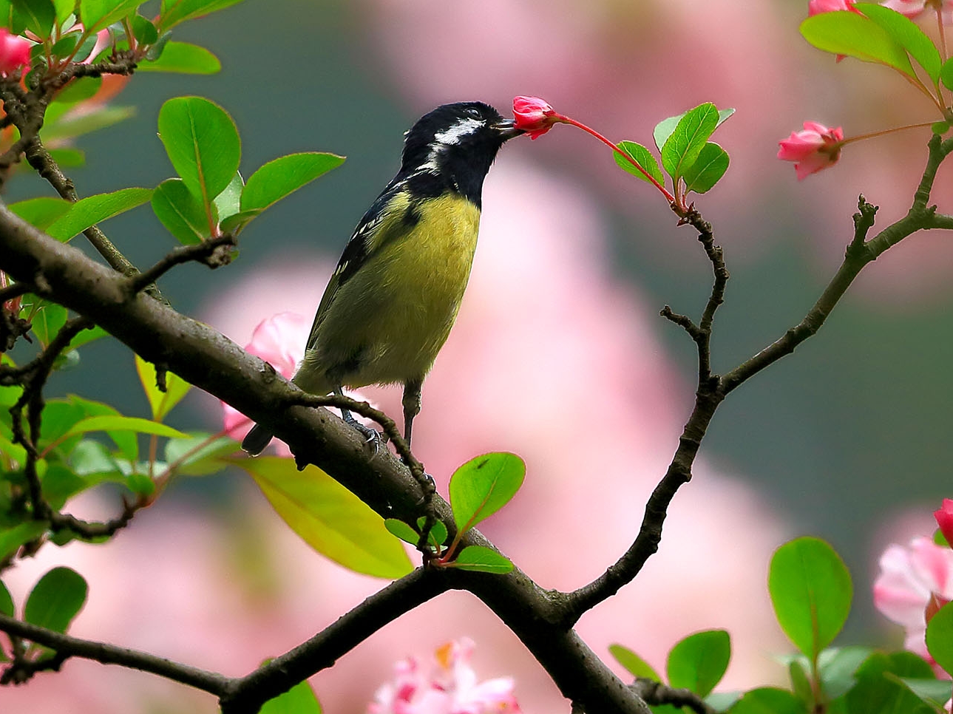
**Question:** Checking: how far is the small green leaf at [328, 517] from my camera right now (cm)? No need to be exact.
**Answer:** Depth: 40 cm.

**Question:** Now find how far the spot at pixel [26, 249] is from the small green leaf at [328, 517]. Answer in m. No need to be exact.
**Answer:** Somewhere around 0.12 m.

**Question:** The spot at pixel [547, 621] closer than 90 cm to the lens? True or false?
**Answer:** true

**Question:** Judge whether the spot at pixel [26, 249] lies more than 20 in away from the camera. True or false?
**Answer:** false

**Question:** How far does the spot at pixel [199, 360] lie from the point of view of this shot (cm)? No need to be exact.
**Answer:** Around 34 cm.

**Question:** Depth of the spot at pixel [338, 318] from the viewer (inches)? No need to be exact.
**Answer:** The spot at pixel [338, 318] sits about 21 in away.

